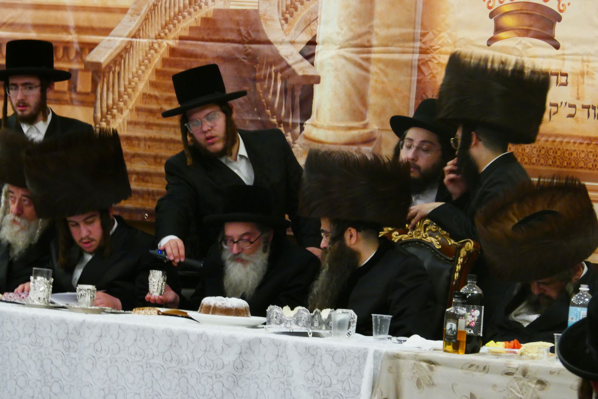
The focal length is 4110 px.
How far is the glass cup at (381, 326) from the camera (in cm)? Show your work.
Edges: (380, 314), (380, 339)
Actual size ≈ 9.1 cm
Size in the image = 339 − 314 = 25 px
Distance = focal length × actual size ÷ size in the image = 4110 × 9.1 ÷ 25 = 1496.0 cm
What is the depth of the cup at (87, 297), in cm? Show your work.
Edges: (86, 284), (86, 307)
Actual size ≈ 8.9 cm
Size in the image = 307 − 284 = 23 px
Distance = focal length × actual size ÷ size in the image = 4110 × 8.9 ÷ 23 = 1590.4 cm
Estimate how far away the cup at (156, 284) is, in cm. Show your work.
Edges: (157, 270), (157, 295)
Actual size ≈ 9.9 cm
Size in the image = 295 − 270 = 25 px
Distance = focal length × actual size ÷ size in the image = 4110 × 9.9 ÷ 25 = 1627.6 cm
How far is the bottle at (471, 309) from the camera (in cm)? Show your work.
Edges: (470, 274), (477, 352)
Actual size ≈ 28.6 cm
Size in the image = √((477 − 470)² + (352 − 274)²) = 78 px
Distance = focal length × actual size ÷ size in the image = 4110 × 28.6 ÷ 78 = 1507.0 cm
